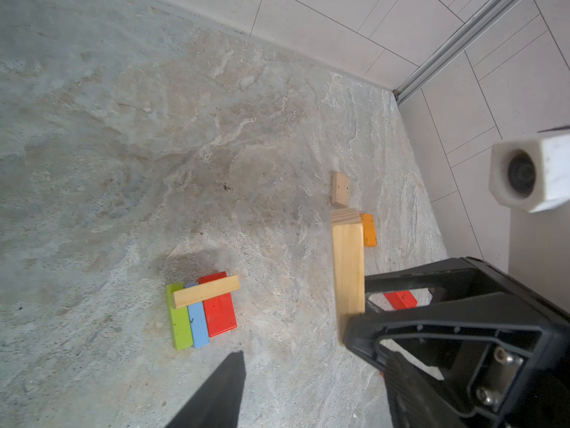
Suppose one were moved onto the camera's line of sight to the other, both keeping their distances. Which of the red block at (219, 310) or the orange block at (369, 223) would be blocked?
the orange block

If a zoomed-in crop is centered on the light blue block at (197, 318) and I want it on the orange block at (369, 223) instead, which way do I slide the crop, left or right?
right

For an observer opposite the camera and looking at it, does the orange block at (369, 223) appear to the left of the light blue block at (197, 318)?
yes

A helper must lay a rope straight from the camera to one object. Which requires the shortest rope, the orange block at (369, 223) or the light blue block at (197, 318)?
the light blue block

